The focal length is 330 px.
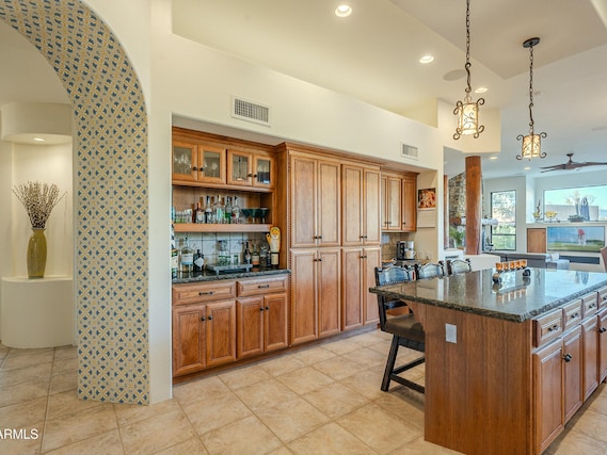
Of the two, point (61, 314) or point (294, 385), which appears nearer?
point (294, 385)

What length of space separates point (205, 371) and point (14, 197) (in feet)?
11.3

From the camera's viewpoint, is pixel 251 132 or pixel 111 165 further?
pixel 251 132

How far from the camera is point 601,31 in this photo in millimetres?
2602

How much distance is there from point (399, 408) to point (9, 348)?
431 centimetres

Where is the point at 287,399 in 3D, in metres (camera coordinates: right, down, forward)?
(-0.13, 1.37, 2.65)

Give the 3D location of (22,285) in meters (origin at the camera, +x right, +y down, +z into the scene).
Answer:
(-3.27, 0.67, 3.87)

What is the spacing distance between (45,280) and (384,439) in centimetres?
408

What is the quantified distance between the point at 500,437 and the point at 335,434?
97 centimetres

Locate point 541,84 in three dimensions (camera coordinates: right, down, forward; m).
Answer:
(3.16, -1.90, 4.42)

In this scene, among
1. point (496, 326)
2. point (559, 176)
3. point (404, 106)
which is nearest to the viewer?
point (496, 326)

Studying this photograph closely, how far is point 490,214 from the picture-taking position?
38.3ft

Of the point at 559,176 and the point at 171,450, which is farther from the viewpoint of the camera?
the point at 559,176

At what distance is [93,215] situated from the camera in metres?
2.63

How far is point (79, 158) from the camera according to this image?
8.69 feet

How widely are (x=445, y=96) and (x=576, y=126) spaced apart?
124 inches

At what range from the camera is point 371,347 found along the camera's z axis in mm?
3792

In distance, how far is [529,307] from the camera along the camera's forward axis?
1.78m

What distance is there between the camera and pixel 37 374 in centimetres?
311

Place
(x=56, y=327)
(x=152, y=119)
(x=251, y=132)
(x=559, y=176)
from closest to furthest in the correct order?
(x=152, y=119) → (x=251, y=132) → (x=56, y=327) → (x=559, y=176)

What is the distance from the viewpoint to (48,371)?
3.19 m

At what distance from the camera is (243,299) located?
3216 mm

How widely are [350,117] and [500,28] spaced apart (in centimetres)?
170
